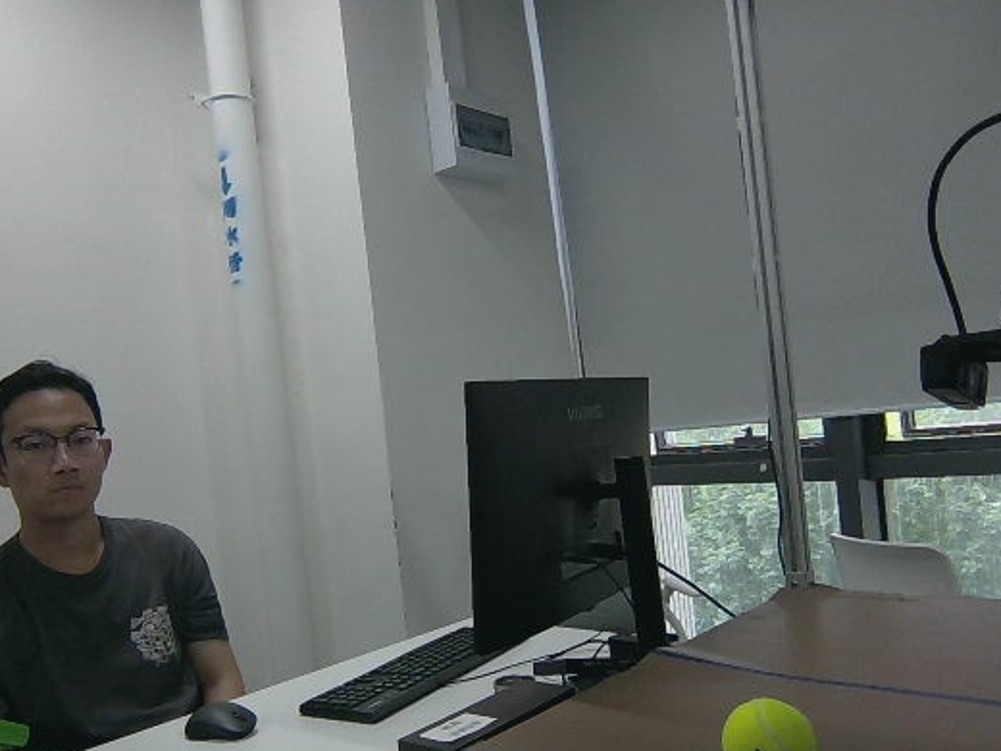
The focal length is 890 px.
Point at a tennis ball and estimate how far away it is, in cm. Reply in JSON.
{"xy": [767, 732], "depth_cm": 66.0}
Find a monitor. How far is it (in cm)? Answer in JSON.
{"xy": [561, 524], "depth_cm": 116.8}
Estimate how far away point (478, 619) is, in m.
1.021
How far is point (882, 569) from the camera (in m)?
1.964
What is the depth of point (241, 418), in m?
2.749
